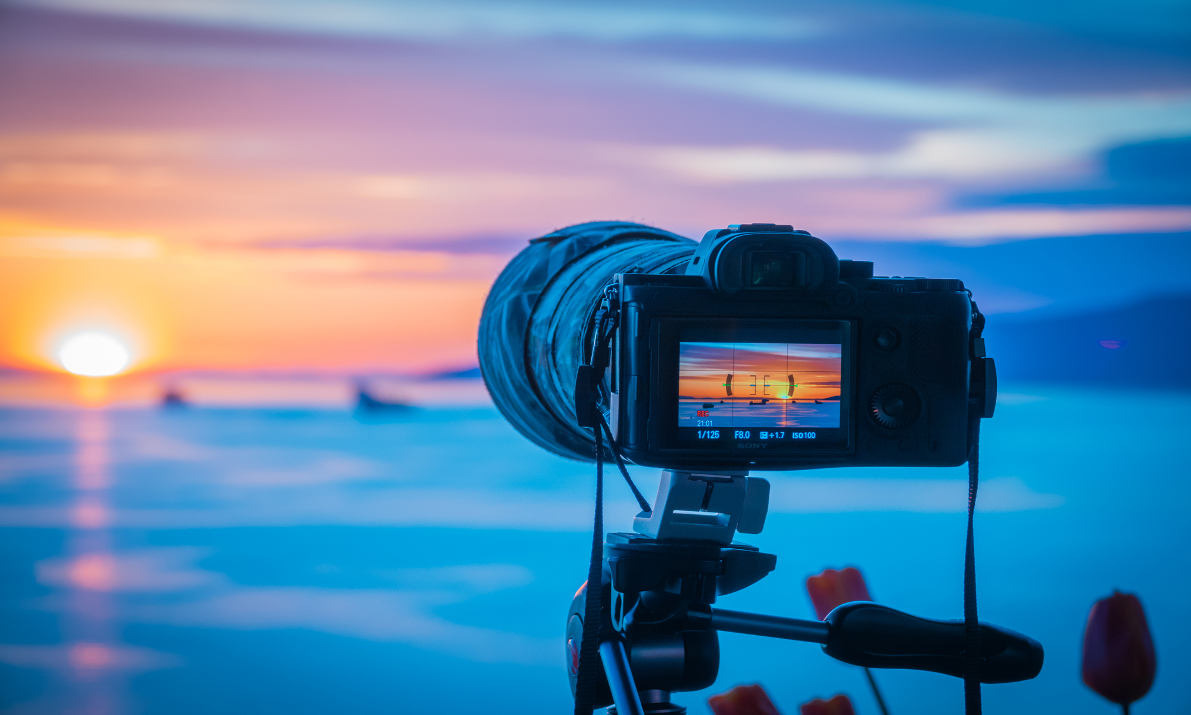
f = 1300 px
| the camera at pixel (x=733, y=350) / the screen bezel at pixel (x=756, y=335) distance | 10 millimeters. |
| farther from camera (the camera at pixel (x=733, y=350) vs the lens barrel) | The lens barrel. |
| 3D dist the spot at (x=739, y=354) to the lens barrel at pixel (x=560, y=322) | 119 millimeters. |
| the screen bezel camera distance | 483 millimeters. |
| the camera lcd screen depth estimate | 486 millimeters. |
| dist the spot at (x=653, y=372) to the camera lcd screen at pixel (x=758, y=391) | 41 millimeters. |
